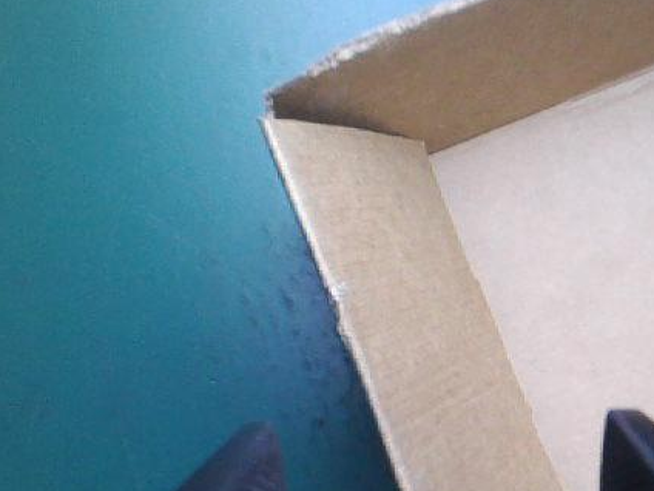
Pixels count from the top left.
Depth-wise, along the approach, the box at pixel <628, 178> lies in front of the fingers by 233 millimetres.
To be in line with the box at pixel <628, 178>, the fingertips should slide 87 millimetres right.
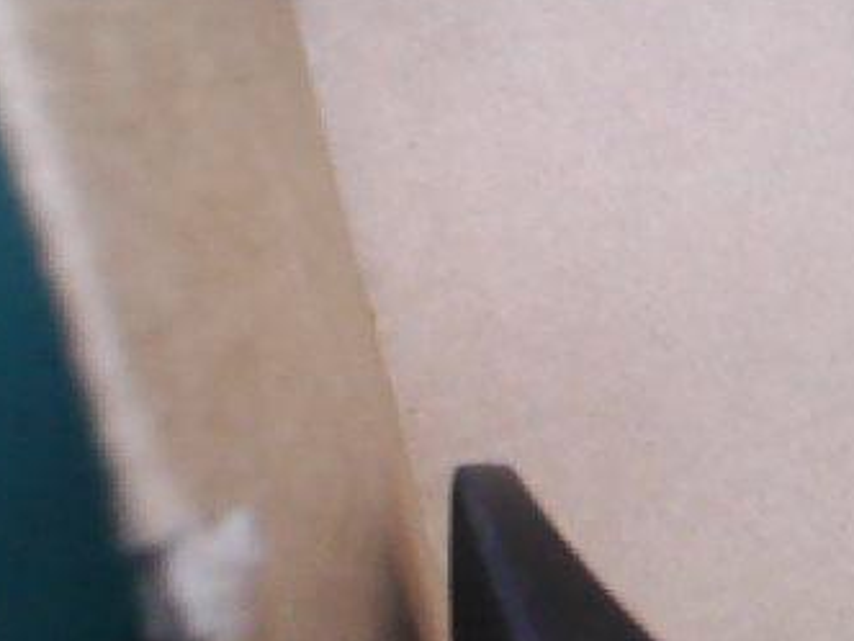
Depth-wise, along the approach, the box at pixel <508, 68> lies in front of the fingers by 56 millimetres.
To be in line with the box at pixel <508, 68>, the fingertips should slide 16 millimetres right.
